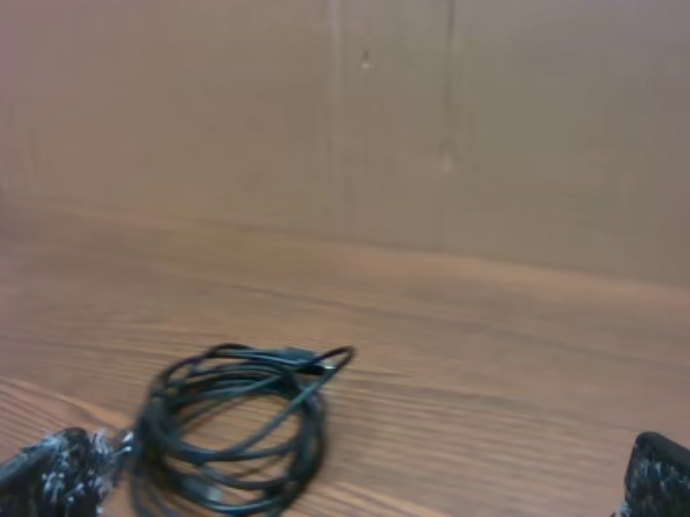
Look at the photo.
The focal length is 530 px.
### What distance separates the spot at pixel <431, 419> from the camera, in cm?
37.9 cm

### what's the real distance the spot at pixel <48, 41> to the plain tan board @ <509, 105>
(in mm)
684 mm

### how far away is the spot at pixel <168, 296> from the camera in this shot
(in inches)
22.6 in

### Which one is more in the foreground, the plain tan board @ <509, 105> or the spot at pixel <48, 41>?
the plain tan board @ <509, 105>

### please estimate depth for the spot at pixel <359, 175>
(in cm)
67.0 cm

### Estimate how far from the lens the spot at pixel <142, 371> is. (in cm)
45.2 cm

